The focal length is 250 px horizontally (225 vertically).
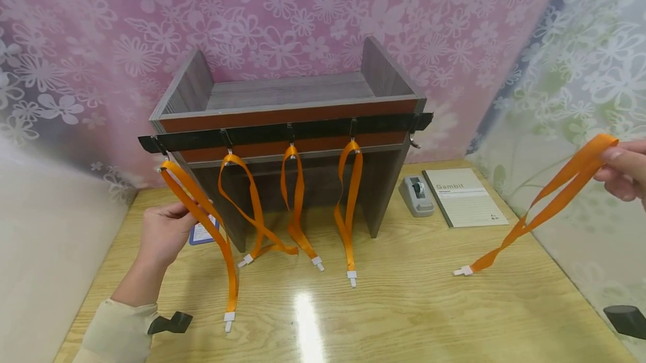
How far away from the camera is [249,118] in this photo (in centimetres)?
28.8

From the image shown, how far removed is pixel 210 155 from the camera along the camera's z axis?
323 mm

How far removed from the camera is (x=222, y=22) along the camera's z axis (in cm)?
41.6

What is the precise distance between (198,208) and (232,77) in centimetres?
30.0

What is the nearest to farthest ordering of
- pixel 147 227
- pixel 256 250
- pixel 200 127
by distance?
pixel 200 127 < pixel 147 227 < pixel 256 250

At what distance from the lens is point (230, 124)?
291mm

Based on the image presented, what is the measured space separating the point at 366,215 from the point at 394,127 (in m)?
0.341

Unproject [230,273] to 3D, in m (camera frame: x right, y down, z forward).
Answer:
(-0.187, 0.206, 0.507)

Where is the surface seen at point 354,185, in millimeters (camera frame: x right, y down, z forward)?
(51, 6, 408)

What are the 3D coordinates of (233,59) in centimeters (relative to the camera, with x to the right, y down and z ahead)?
(-16.8, -25.6, 46.7)

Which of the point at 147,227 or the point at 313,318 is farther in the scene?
the point at 313,318

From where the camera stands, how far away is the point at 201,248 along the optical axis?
589 mm

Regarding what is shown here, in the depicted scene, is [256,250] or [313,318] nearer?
[313,318]

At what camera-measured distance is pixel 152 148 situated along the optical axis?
0.301 metres

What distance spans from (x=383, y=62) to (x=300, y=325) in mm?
525

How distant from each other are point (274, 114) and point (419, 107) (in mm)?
175

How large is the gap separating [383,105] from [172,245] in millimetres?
357

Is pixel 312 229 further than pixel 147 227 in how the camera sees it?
Yes

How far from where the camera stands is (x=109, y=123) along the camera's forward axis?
0.527m

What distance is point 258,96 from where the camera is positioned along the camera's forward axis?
460 mm

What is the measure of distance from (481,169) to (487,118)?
16.5cm

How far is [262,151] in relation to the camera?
377mm

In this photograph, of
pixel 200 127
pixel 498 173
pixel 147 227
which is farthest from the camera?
pixel 498 173
